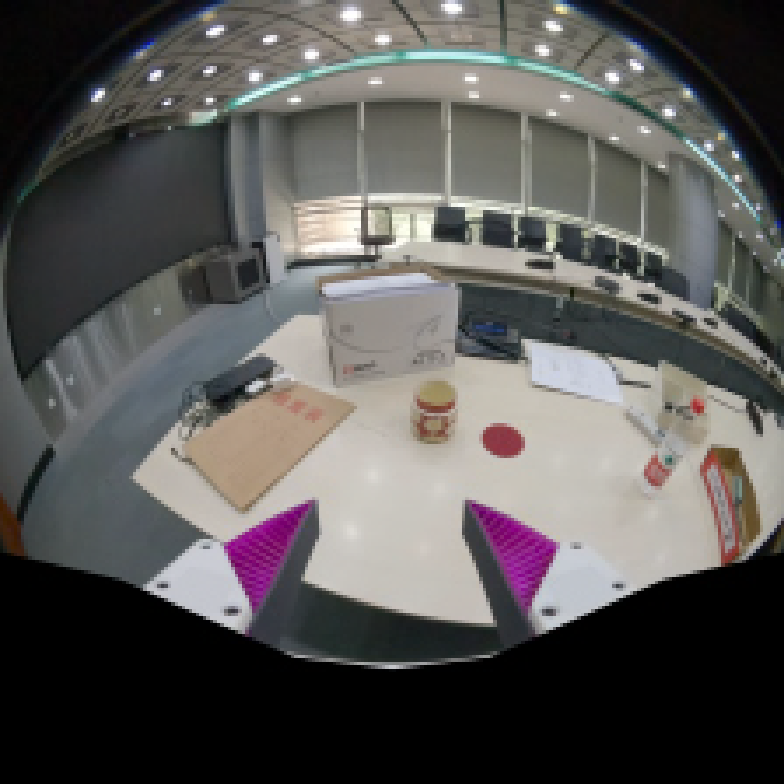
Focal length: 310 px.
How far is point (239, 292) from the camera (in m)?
3.39
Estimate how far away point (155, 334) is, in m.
2.66
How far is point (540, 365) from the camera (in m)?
0.78
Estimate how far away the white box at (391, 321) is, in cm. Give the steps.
Real size ≈ 31.9 cm
Edge pixels: (323, 333), (458, 311)
Apparent size = √((458 - 323)² + (333 - 311)²) = 137 px
Depth = focal length × real size / apparent size = 310 × 31.9 / 137 = 72.2 cm
